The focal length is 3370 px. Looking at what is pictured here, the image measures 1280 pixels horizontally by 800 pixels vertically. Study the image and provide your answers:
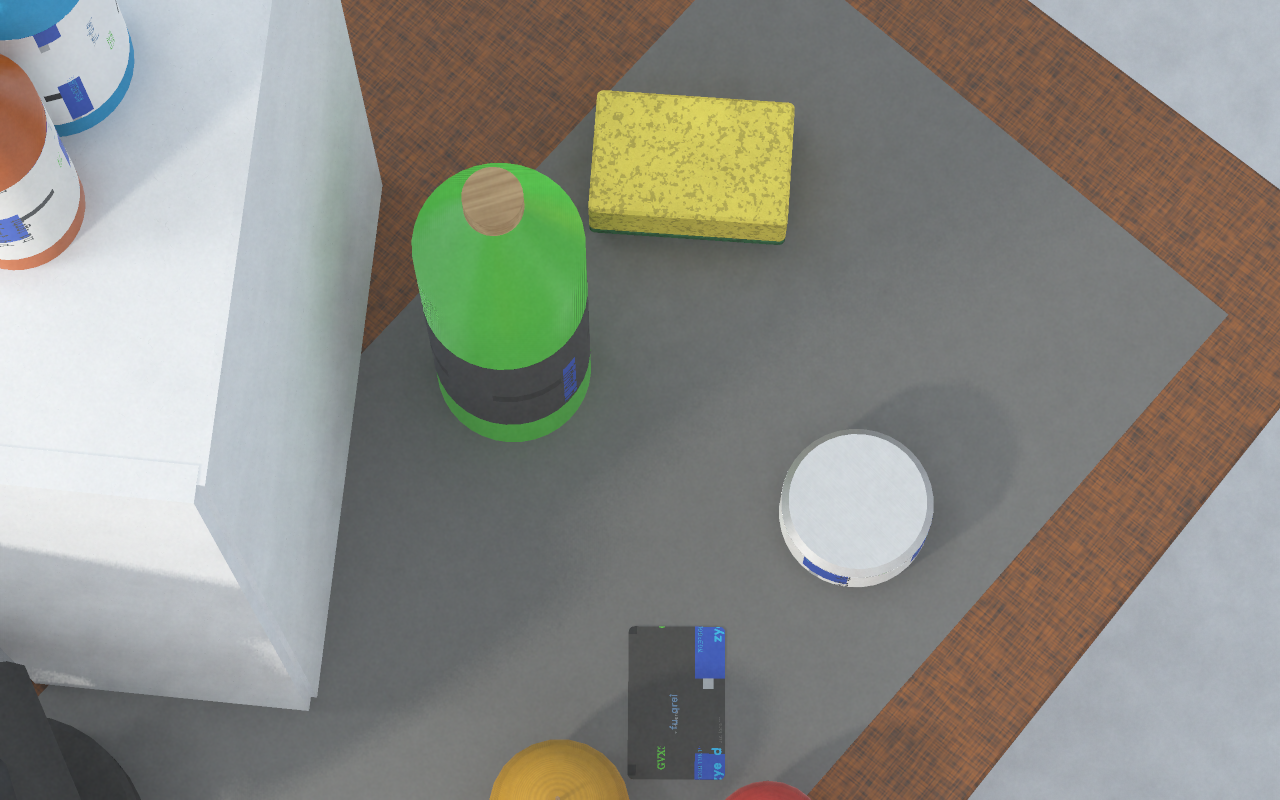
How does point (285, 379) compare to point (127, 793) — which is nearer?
point (285, 379)

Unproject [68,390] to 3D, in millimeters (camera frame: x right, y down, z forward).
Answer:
(-237, -4, 1394)

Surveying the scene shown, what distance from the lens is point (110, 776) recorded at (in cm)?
182.9

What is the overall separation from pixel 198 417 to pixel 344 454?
1.649 ft

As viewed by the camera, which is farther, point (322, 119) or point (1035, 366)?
point (1035, 366)

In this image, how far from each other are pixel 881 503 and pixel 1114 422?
0.151 meters

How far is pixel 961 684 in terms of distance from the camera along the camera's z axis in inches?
73.96

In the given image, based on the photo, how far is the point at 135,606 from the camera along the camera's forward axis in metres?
1.619

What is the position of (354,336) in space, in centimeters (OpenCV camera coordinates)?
(-16.0, -3.6, 188.4)

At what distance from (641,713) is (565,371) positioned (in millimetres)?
202

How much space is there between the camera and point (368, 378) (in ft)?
6.308

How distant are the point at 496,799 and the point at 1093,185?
1.648ft

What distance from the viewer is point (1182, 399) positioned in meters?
1.921

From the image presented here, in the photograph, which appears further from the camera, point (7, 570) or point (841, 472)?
point (841, 472)

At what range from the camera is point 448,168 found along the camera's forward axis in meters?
1.956

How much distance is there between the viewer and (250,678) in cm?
178.7

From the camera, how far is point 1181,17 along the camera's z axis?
8.713 ft
